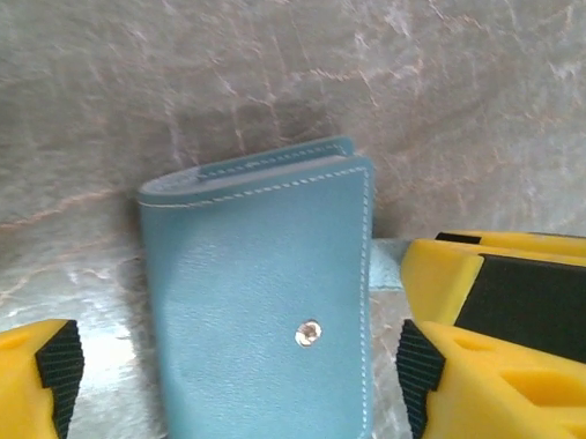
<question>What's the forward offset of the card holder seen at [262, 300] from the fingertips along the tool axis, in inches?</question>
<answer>1.2 in</answer>
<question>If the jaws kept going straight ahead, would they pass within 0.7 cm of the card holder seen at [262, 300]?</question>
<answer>no</answer>
